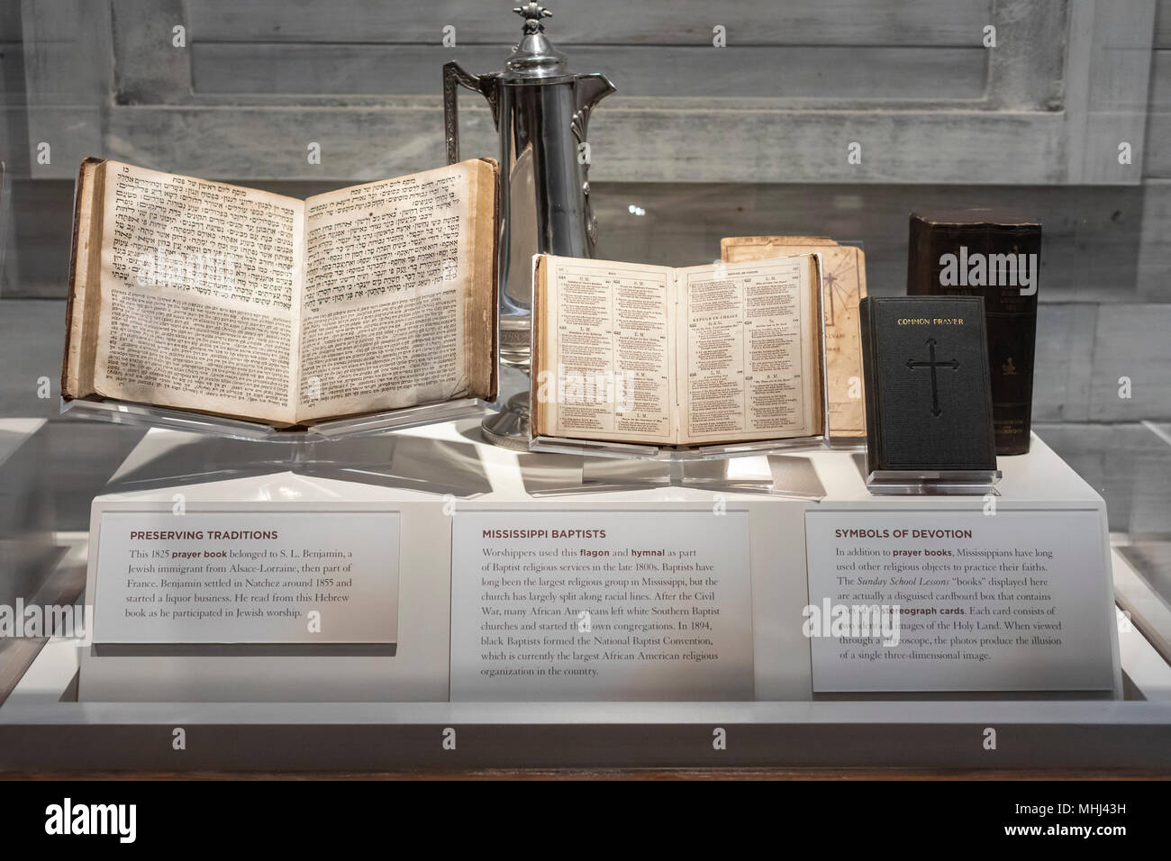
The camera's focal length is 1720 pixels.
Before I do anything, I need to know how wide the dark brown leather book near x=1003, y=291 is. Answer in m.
0.10
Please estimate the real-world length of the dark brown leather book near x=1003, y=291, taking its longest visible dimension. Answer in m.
0.20
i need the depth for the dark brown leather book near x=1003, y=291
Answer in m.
1.35
